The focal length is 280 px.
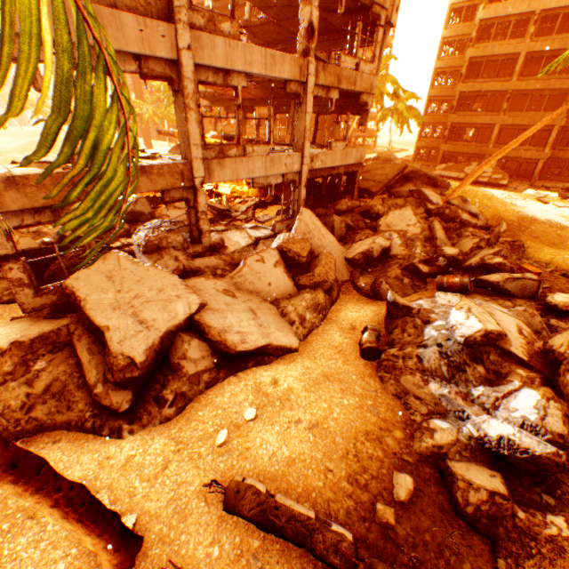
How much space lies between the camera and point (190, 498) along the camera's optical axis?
4578mm

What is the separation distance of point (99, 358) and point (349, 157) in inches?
523

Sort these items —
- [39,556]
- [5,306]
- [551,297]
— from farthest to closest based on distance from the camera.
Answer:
[5,306]
[551,297]
[39,556]

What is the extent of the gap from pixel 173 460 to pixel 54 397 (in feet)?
9.82

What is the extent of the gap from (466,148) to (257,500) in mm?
40719

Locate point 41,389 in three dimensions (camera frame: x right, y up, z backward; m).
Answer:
(-4.98, -2.16, -5.82)

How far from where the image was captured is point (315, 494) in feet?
14.9

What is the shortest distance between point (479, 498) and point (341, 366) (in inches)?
132

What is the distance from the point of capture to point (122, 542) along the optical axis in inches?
147

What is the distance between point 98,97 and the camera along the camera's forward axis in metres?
1.26

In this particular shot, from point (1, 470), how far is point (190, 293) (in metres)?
4.50

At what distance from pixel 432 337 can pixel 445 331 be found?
1.09ft

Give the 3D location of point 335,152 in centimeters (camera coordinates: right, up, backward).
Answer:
(234, 605, -1303)

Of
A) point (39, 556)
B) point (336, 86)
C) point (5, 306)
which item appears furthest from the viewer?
point (336, 86)

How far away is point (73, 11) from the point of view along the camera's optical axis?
1.29 meters

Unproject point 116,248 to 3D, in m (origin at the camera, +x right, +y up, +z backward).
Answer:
(-6.14, 1.31, -10.37)

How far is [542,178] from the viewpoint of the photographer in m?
33.2

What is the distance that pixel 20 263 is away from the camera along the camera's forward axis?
638 cm

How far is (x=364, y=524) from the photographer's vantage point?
4.27 meters

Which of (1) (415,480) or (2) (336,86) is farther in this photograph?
(2) (336,86)

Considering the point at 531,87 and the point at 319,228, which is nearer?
the point at 319,228

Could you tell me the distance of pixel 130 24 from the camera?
617 centimetres

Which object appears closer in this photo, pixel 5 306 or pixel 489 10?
pixel 5 306
